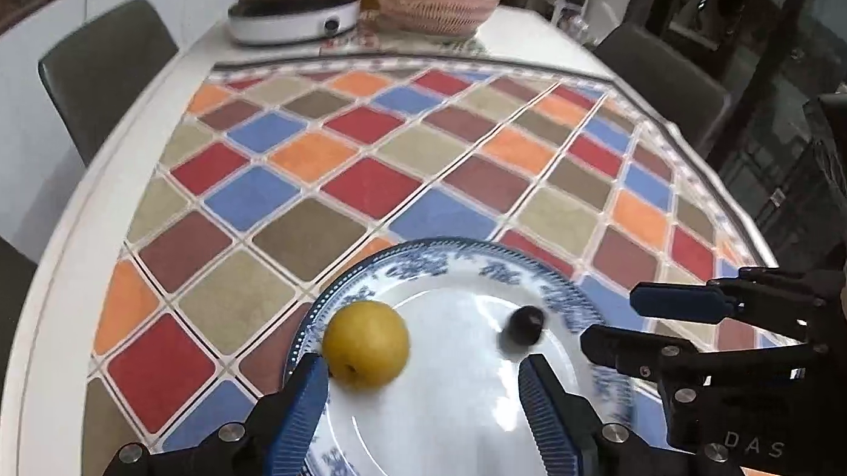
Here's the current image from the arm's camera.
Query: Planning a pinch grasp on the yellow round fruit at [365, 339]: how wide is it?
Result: roughly 4.6 cm
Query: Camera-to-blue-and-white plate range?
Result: roughly 18.5 cm
